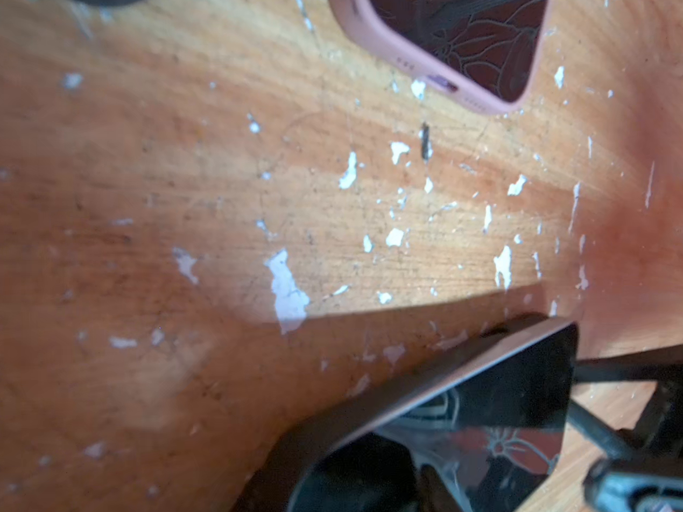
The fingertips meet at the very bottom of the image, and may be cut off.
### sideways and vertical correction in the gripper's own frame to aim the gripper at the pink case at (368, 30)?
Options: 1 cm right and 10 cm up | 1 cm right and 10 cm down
1 cm right and 10 cm up

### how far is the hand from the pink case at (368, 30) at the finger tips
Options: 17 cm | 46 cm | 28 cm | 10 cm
10 cm

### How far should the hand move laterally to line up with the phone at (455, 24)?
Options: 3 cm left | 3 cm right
3 cm right

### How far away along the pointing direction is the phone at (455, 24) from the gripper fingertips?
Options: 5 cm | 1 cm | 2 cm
5 cm

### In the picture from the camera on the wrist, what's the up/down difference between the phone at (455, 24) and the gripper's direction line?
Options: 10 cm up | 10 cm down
10 cm up

